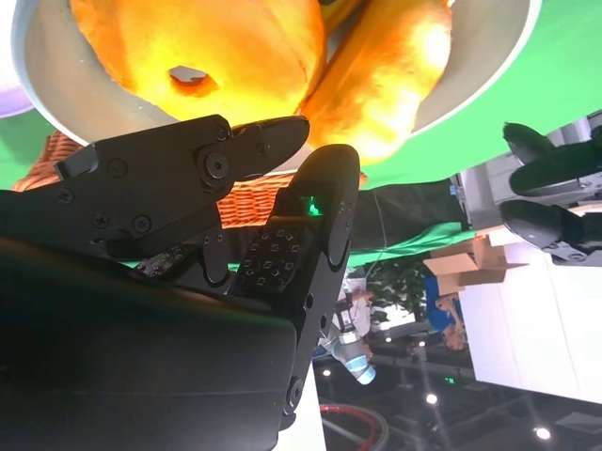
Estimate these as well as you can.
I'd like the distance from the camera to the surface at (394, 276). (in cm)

458.4 centimetres

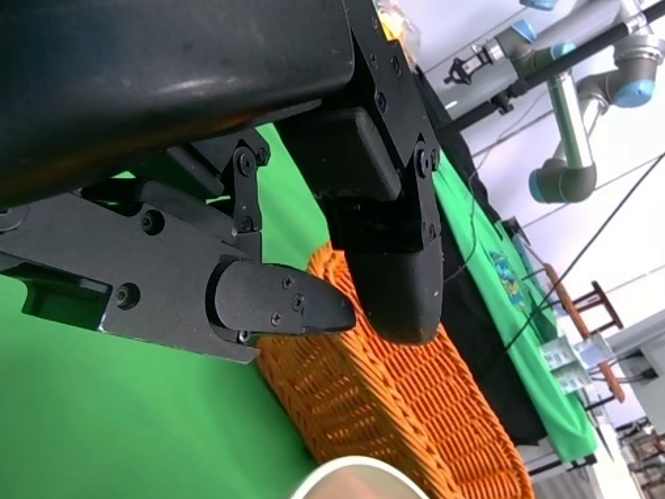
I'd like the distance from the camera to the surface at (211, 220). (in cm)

11.2 centimetres

